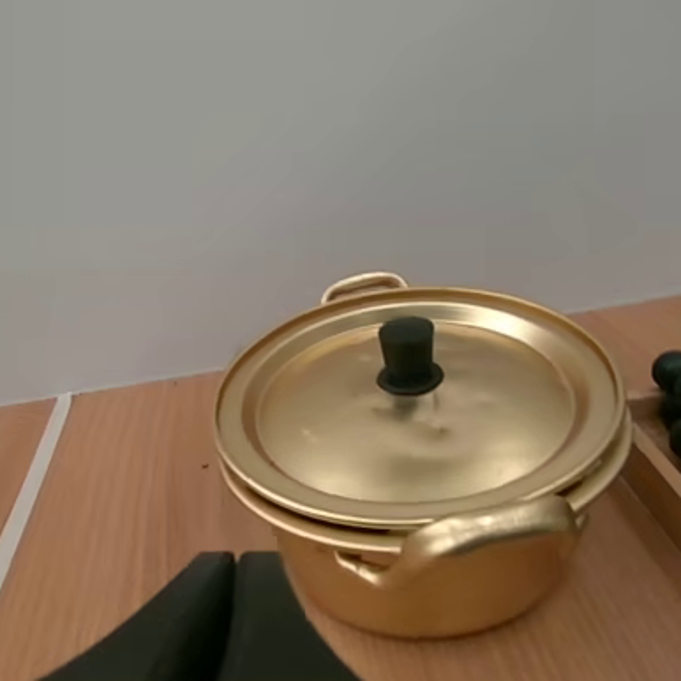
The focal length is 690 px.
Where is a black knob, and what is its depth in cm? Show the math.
Location: (408, 374)
Edges: (410, 318), (410, 394)
Size in pixels = 394 - 318 = 76 px
Real size ~ 3.1 cm
Distance from the camera = focal length * real size / size in pixels = 690 * 3.1 / 76 = 28.1 cm
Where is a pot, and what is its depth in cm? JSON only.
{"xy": [424, 501], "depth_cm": 23.4}
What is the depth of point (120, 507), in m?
0.371
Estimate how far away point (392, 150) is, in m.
0.427
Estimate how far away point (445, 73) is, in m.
0.406
